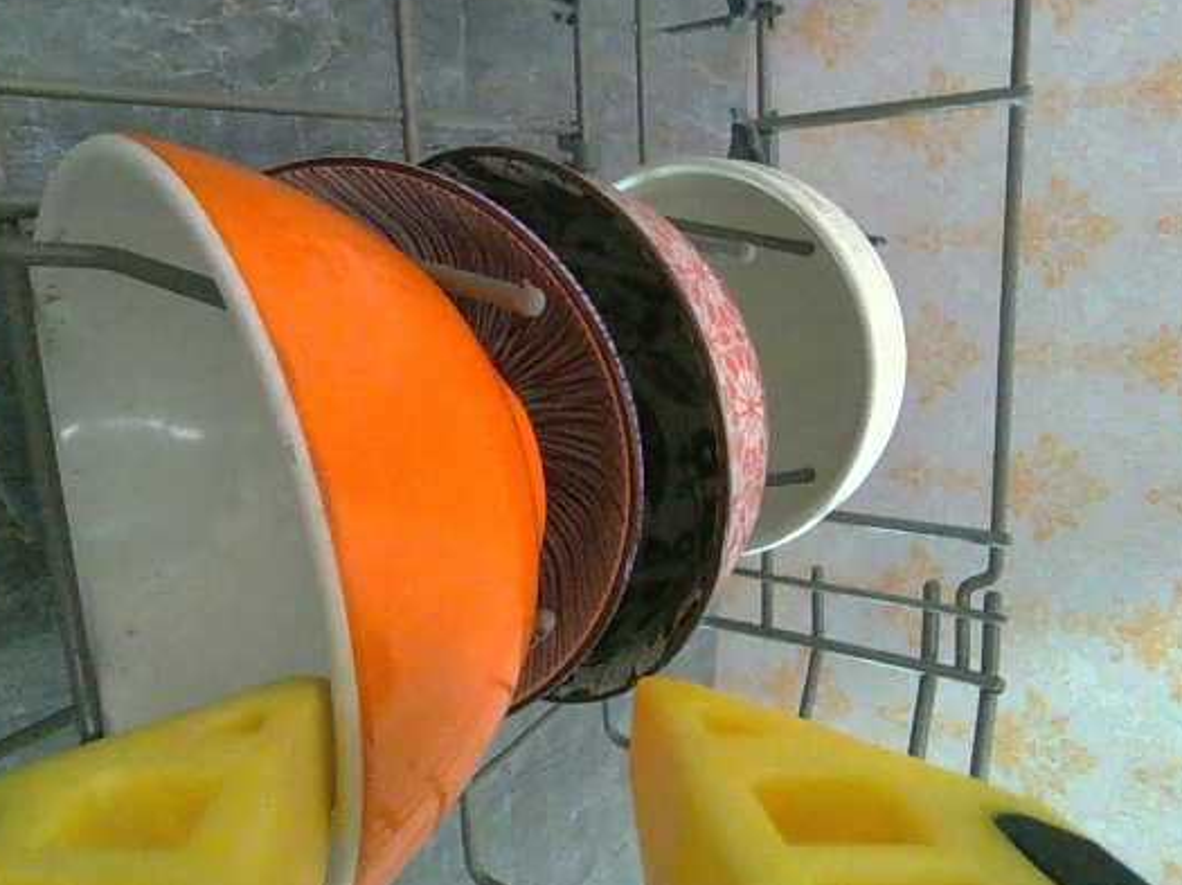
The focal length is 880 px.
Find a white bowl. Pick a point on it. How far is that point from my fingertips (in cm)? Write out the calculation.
Where the fingertips would meet: pixel (487, 720), depth ≈ 9.3 cm
White bowl: pixel (822, 311), depth ≈ 24.9 cm
Forward = object depth - fingertip depth = 24.9 - 9.3 = 15.6 cm
Right of the fingertips ≈ 9.6 cm
Down from the fingertips ≈ -5.7 cm
Total distance = sqrt(forward^2 + right^2 + down^2) = sqrt(15.6^2 + 9.6^2 + (-5.7)^2) = 19.2 cm
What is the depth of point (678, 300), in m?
0.146
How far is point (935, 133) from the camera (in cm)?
52.0
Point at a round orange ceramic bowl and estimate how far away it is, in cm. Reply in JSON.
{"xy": [413, 431], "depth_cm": 9.8}
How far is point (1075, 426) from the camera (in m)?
0.473
